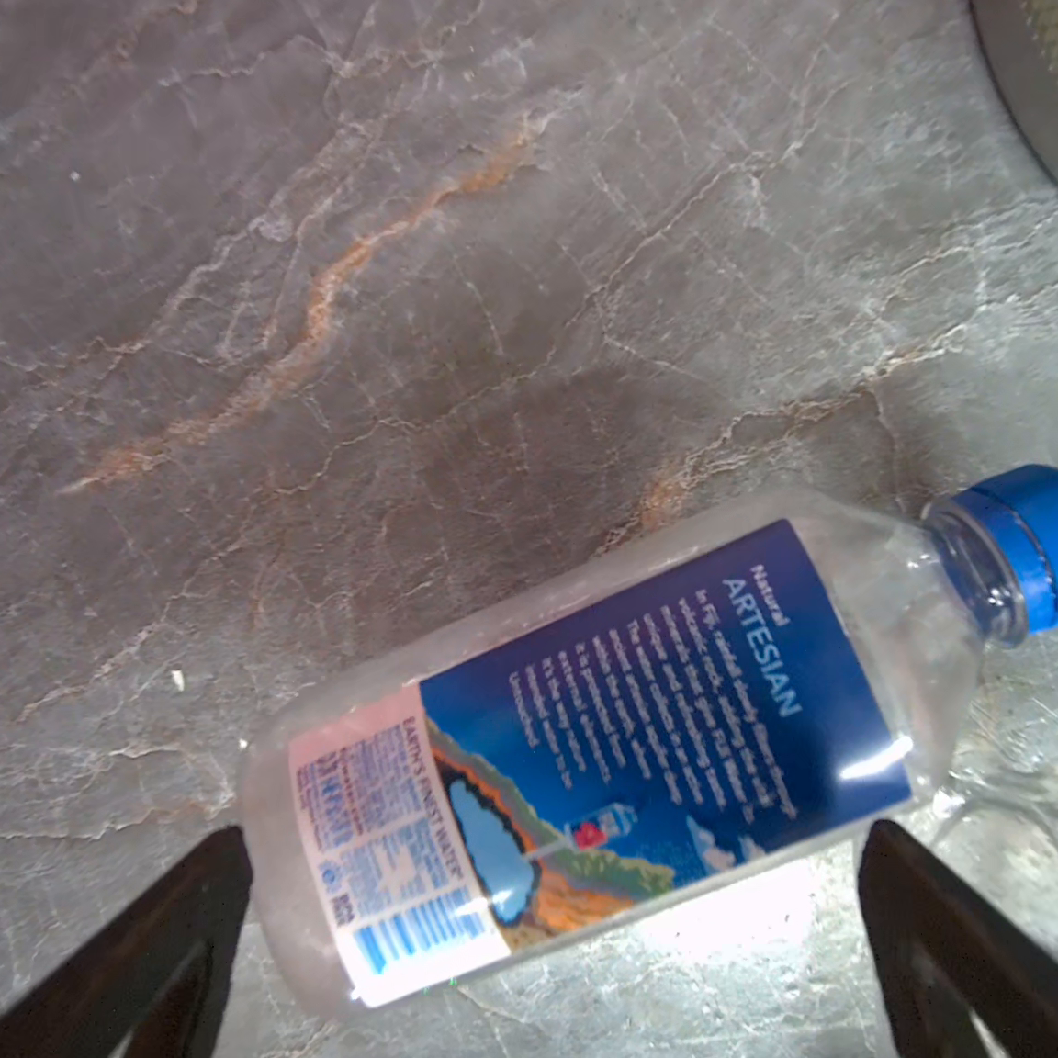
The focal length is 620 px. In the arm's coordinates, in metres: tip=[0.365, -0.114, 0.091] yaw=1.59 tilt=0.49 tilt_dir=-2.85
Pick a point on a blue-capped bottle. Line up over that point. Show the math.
Blue-capped bottle: at (613, 752)
Spot straight below the gripper: (559, 818)
Gap right in the picture ≈ 0.009 m
Gap up in the picture ≈ 0.011 m
Picture right, in the arm's axes = (cos(yaw), sin(yaw)) = (cos(1.59), sin(1.59)) = (-0.019, 1.000)
Picture up, in the arm's axes = (-sin(yaw), cos(yaw)) = (-1.000, -0.019)
Move = gap right * picture right + gap up * picture up = 0.009 * (-0.019, 1.000) + 0.011 * (-1.000, -0.019) = (-0.011, 0.009) m
Target = tip + move = (0.365, -0.114) + (-0.011, 0.009) = (0.354, -0.105) m
Distance to move = sqrt((-0.011)^2 + 0.009^2) = 0.014 m
Already lined up (within 0.02 m)? 0.014 < 0.02, so yes
